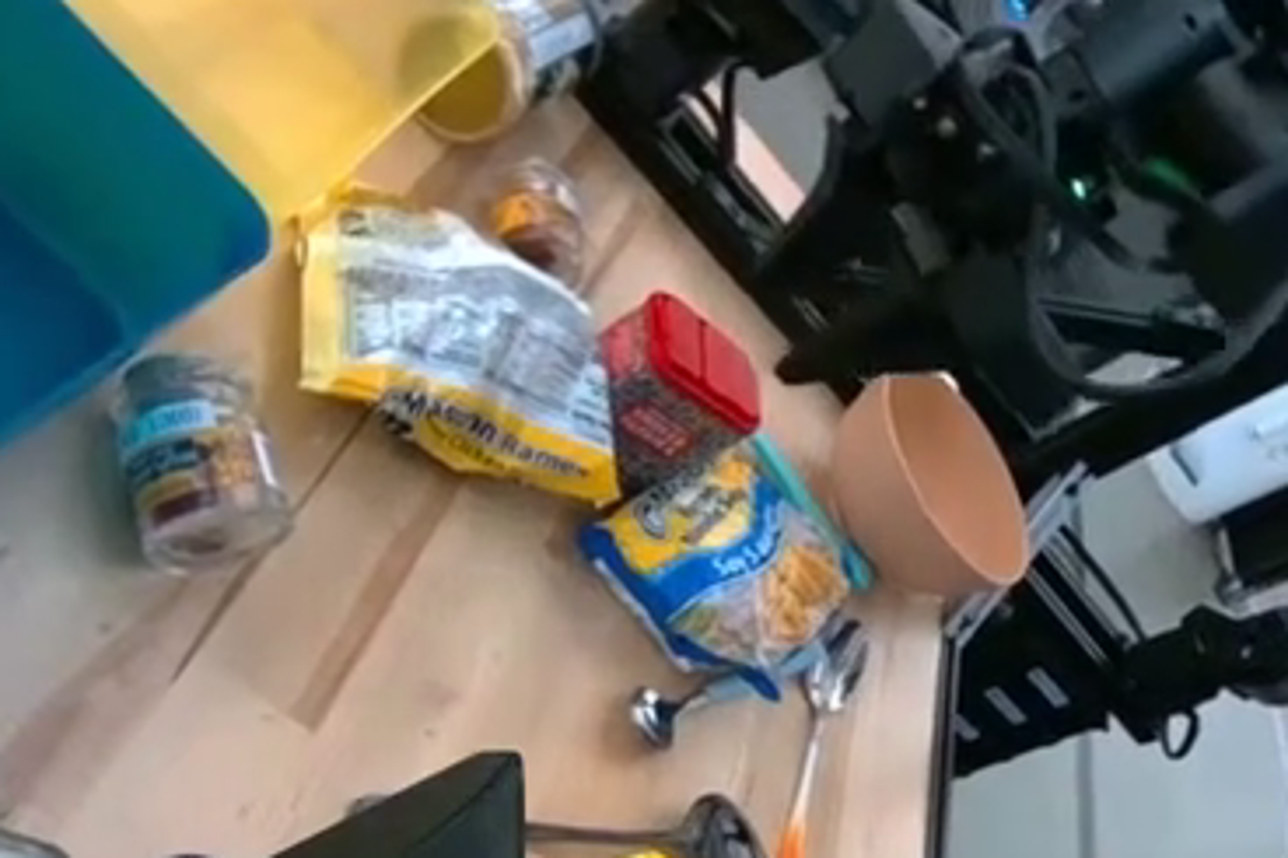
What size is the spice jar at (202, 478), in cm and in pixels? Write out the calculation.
True span ≈ 6.4 cm
Edge pixels: (169, 354), (226, 563)
Apparent span = √((226 − 169)² + (563 − 354)²) = 217 px
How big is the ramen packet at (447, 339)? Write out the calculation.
True span ≈ 12.7 cm
Edge pixels: (303, 260), (610, 428)
Apparent span = √((610 − 303)² + (428 − 260)²) = 350 px
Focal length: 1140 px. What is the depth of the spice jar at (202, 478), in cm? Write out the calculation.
Distance from the camera = focal length × true span ÷ apparent span = 1140 × 6.4 ÷ 217 = 33.6 cm
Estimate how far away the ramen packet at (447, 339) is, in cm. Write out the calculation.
Distance from the camera = focal length × true span ÷ apparent span = 1140 × 12.7 ÷ 350 = 41.4 cm
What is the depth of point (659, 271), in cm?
64.4
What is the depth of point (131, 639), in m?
0.325
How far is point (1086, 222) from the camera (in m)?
0.424
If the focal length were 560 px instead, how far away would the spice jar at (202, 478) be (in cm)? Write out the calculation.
Distance from the camera = focal length × true span ÷ apparent span = 560 × 6.4 ÷ 217 = 16.5 cm
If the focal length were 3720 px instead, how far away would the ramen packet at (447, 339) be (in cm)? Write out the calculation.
Distance from the camera = focal length × true span ÷ apparent span = 3720 × 12.7 ÷ 350 = 135.0 cm
